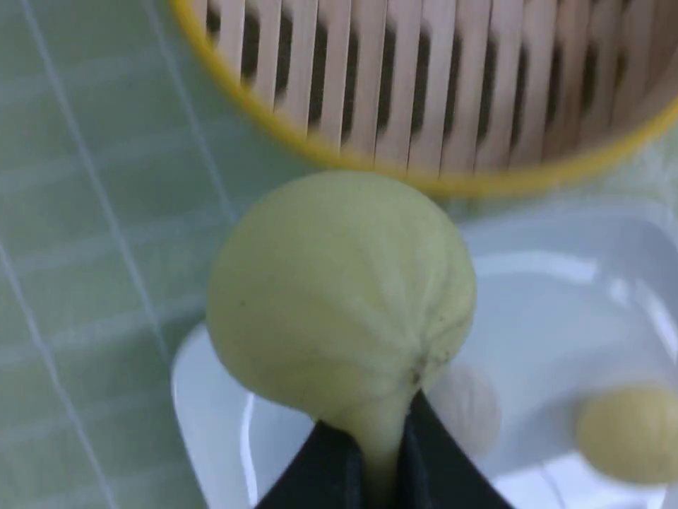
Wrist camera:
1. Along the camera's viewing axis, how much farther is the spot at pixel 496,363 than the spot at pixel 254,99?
My estimate is 0.042 metres.
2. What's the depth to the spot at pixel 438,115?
Close to 0.267 metres.
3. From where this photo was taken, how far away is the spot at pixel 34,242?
Somewhere near 0.270 metres.
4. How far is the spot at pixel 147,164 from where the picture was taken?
Around 0.271 metres.
